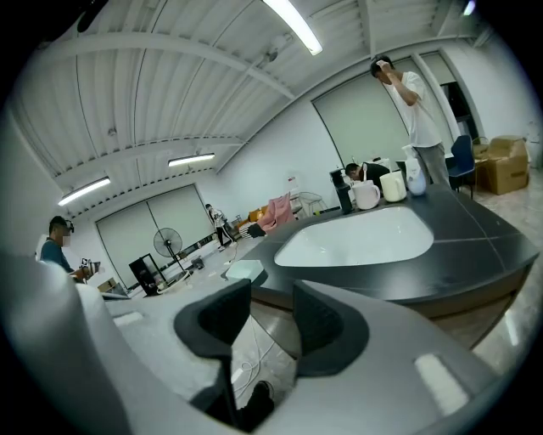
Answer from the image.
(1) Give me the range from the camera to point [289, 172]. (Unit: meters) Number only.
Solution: 3.11
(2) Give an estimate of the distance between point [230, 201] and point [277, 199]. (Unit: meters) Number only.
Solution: 2.85
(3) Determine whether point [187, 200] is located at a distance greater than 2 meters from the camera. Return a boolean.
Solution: true
